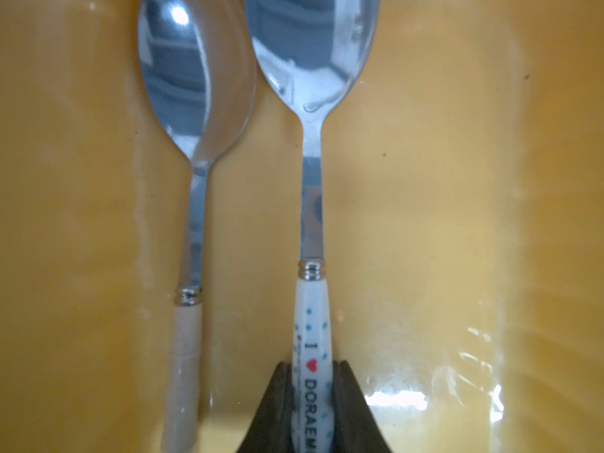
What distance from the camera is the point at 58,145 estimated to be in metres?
0.07

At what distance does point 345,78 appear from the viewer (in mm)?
76

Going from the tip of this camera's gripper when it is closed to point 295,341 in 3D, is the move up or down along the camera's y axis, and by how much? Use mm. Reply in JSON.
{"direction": "up", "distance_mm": 20}

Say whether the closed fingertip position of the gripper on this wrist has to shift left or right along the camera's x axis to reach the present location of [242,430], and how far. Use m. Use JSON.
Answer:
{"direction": "left", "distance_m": 0.027}

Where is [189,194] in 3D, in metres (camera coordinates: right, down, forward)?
(-0.040, -0.011, 0.092)

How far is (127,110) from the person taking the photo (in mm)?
88

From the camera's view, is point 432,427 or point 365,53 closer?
point 365,53

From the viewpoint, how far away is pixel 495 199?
0.09 meters

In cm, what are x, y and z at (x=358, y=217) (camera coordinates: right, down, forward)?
(2.1, -0.3, 9.3)

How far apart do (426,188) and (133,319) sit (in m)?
0.11

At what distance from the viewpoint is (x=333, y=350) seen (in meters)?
0.10

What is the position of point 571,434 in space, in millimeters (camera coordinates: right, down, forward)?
(93, 67, 83)

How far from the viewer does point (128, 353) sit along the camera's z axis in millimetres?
90

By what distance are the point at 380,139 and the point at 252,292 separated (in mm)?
71

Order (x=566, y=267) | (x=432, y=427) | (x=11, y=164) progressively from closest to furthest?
(x=11, y=164) < (x=566, y=267) < (x=432, y=427)

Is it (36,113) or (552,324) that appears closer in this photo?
(36,113)

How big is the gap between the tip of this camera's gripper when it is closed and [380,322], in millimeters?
32

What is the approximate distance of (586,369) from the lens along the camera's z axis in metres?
0.08

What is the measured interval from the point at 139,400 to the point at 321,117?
0.11 meters

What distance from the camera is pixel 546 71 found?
7.9 cm

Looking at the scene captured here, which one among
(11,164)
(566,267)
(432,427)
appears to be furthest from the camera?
(432,427)

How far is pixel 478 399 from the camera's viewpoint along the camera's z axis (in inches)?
3.90

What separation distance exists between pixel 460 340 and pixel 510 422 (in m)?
0.04

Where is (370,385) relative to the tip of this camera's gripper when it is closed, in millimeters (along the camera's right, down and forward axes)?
(23, 7, 3)

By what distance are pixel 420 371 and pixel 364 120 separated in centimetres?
9.3
